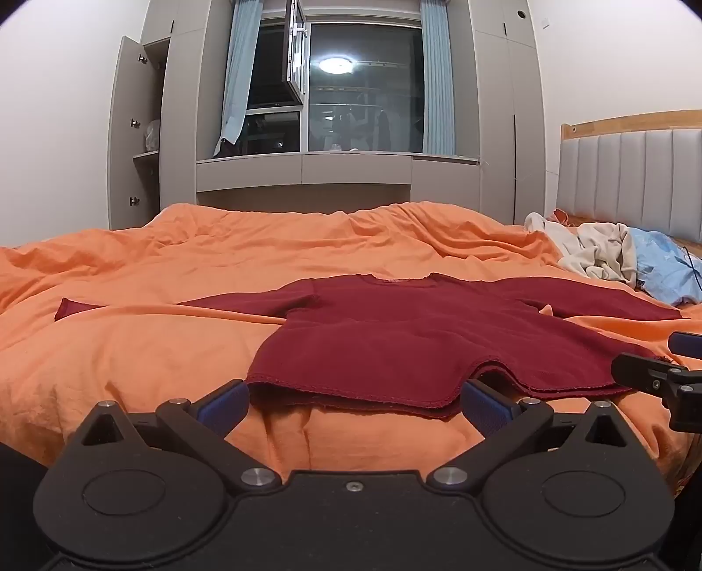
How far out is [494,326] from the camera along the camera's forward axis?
406 millimetres

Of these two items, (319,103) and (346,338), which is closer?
(346,338)

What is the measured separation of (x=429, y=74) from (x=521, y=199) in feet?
4.028

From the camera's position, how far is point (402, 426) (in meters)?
0.187

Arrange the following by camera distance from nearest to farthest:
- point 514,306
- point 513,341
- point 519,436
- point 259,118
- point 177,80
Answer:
point 519,436 → point 513,341 → point 514,306 → point 177,80 → point 259,118

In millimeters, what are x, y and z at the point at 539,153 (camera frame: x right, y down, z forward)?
(1297, -1058, 1892)

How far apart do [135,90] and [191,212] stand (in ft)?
4.562

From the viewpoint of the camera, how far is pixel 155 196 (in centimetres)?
208.1

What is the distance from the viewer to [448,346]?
0.240 m

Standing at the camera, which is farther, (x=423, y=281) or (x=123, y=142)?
(x=123, y=142)

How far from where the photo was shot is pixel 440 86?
211.8 centimetres

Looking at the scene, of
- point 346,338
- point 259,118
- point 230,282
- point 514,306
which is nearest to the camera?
point 346,338

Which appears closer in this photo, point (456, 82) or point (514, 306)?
point (514, 306)

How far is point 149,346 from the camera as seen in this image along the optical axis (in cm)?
23.5

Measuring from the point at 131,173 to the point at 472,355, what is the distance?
2412 millimetres

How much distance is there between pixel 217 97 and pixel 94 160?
1029mm

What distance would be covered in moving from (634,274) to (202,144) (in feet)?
7.630

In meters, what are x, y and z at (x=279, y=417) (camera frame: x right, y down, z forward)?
(-0.049, 0.072, 0.196)

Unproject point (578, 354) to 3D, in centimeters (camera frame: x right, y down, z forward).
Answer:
(23.2, 5.3, 28.2)

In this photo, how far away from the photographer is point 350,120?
2.532 metres

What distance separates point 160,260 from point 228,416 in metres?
0.928

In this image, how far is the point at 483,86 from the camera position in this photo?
173.9 centimetres

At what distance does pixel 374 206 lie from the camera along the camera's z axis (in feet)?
6.793
